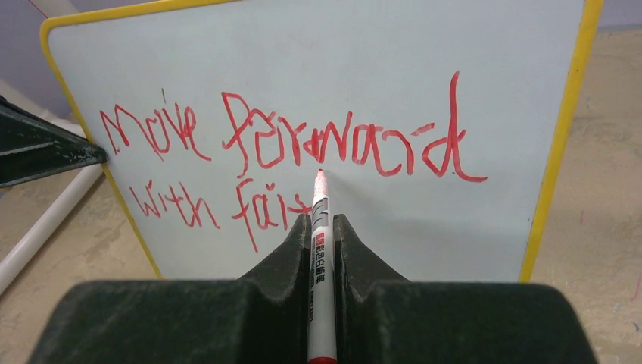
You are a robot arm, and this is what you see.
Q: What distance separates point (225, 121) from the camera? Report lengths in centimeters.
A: about 22.6 centimeters
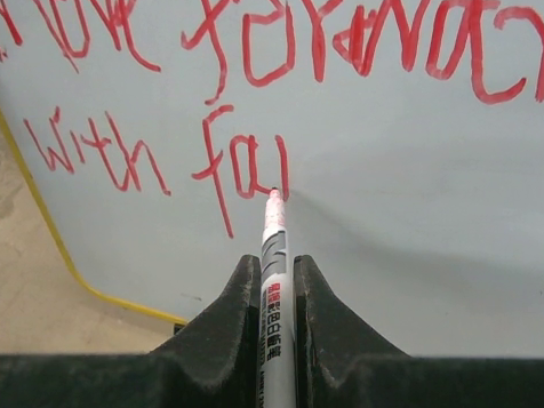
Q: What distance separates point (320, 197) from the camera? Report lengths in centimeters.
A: about 21.5 centimeters
